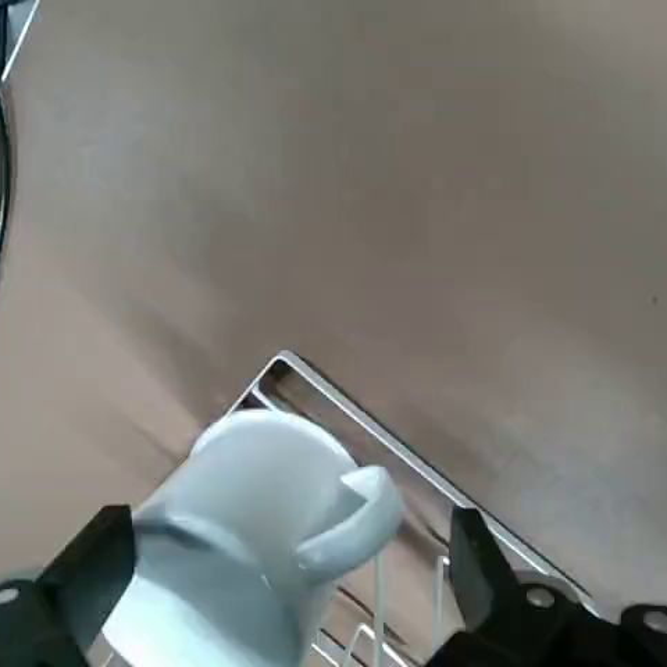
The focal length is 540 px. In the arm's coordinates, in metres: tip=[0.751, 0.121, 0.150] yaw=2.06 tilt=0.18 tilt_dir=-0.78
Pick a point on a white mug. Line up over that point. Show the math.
White mug: at (245, 523)
Where the gripper would land: (294, 516)
Error right in the image ≈ -0.011 m
Error up in the image ≈ 0.003 m
Image right, in the arm's axes = (cos(yaw), sin(yaw)) = (cos(2.06), sin(2.06)) = (-0.470, 0.883)
Image up, in the arm's axes = (-sin(yaw), cos(yaw)) = (-0.883, -0.470)
Move = error right · image right + error up · image up = -0.011 · (-0.470, 0.883) + 0.003 · (-0.883, -0.470) = (0.003, -0.011) m
New position = tip + move = (0.751, 0.121) + (0.003, -0.011) = (0.754, 0.110) m
Length of the move = √(0.003² + (-0.011)²) = 0.011 m
Already lined up (within 0.02 m)? 0.011 < 0.02, so yes
